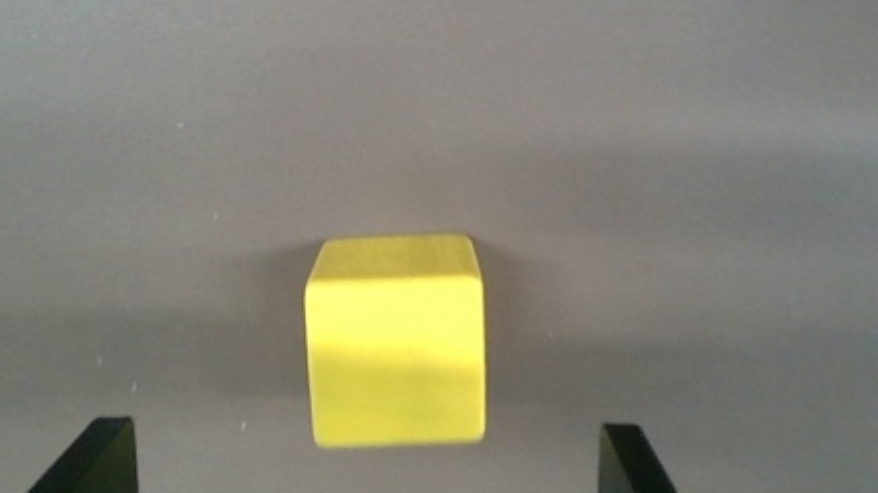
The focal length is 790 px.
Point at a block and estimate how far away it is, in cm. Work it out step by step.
Location: (396, 365)
Opposite edges: (306, 343), (486, 338)
Size in pixels = √((486 - 306)² + (343 - 338)²) = 180 px
Actual size ≈ 4.9 cm
Depth = focal length · actual size / size in pixels = 790 · 4.9 / 180 = 21.5 cm
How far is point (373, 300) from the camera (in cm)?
21.7
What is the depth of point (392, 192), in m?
0.261
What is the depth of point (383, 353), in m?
0.218
